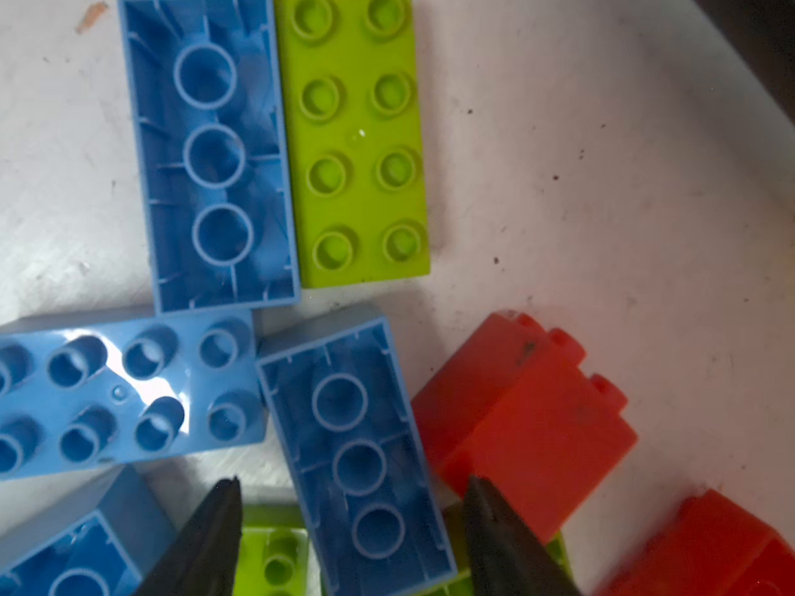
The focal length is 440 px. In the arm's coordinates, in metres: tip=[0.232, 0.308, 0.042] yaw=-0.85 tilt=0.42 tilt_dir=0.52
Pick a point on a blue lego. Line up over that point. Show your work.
Blue lego: at (329, 373)
Going straight down, the gripper lands at: (338, 480)
Gap right in the image: about -0.003 m
Gap up in the image: about 0.025 m
Image right, in the arm's axes = (cos(yaw), sin(yaw)) = (cos(-0.85), sin(-0.85)) = (0.660, -0.751)
Image up, in the arm's axes = (-sin(yaw), cos(yaw)) = (0.751, 0.660)
Move = gap right * image right + gap up * image up = -0.003 * (0.660, -0.751) + 0.025 * (0.751, 0.660) = (0.017, 0.019) m
New position = tip + move = (0.232, 0.308) + (0.017, 0.019) = (0.249, 0.327) m
Distance to move = sqrt(0.017^2 + 0.019^2) = 0.025 m
Lined up already (within 0.02 m)? 0.025 >= 0.02, so no
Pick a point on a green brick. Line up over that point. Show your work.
Green brick: at (342, 28)
Going straight down, the gripper lands at: (338, 480)
Gap right in the image: about 0.000 m
Gap up in the image: about 0.098 m
Image right, in the arm's axes = (cos(yaw), sin(yaw)) = (cos(-0.85), sin(-0.85)) = (0.660, -0.751)
Image up, in the arm's axes = (-sin(yaw), cos(yaw)) = (0.751, 0.660)
Move = gap right * image right + gap up * image up = 0.000 * (0.660, -0.751) + 0.098 * (0.751, 0.660) = (0.074, 0.065) m
New position = tip + move = (0.232, 0.308) + (0.074, 0.065) = (0.306, 0.373) m
Distance to move = sqrt(0.074^2 + 0.065^2) = 0.098 m
Lined up already (within 0.02 m)? 0.098 >= 0.02, so no
